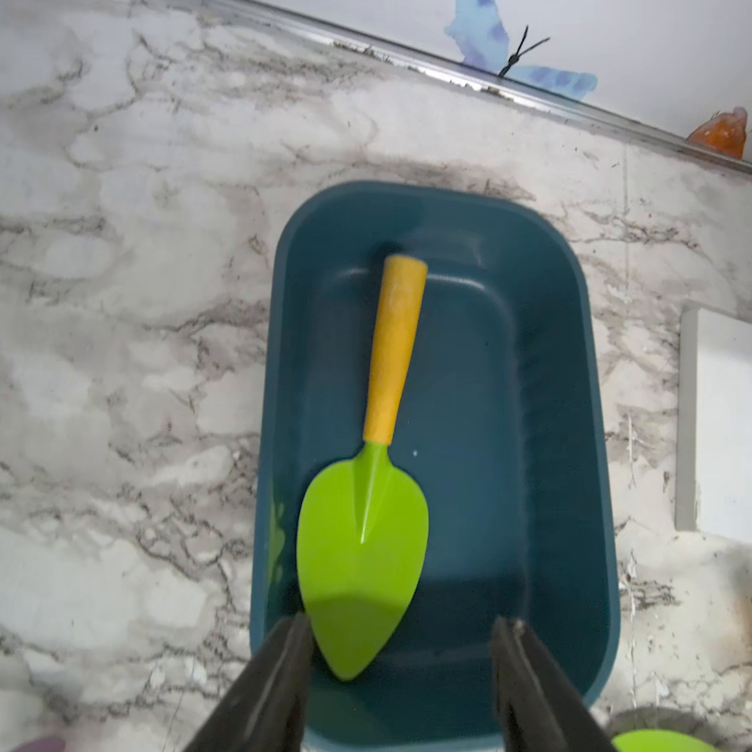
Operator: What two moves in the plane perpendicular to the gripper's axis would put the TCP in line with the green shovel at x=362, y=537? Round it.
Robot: It's 2 centimeters left and 9 centimeters down in the gripper's frame.
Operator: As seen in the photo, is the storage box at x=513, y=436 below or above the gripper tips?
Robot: In the photo, the storage box at x=513, y=436 is above the gripper tips.
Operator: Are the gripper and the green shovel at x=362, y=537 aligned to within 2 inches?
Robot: No
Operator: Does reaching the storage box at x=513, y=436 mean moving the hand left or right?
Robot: Right for the storage box at x=513, y=436.
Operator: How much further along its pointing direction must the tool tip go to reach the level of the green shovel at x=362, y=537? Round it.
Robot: 12 centimeters along the approach axis.
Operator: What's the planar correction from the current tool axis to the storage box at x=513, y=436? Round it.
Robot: Aligning the claw with the storage box at x=513, y=436 in the tool frame takes 7 centimeters right and 6 centimeters down.
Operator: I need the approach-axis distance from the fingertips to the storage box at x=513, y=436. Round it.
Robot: Around 17 centimeters forward.
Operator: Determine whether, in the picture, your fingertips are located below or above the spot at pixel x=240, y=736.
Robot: In the picture, the fingertips are above the spot at pixel x=240, y=736.
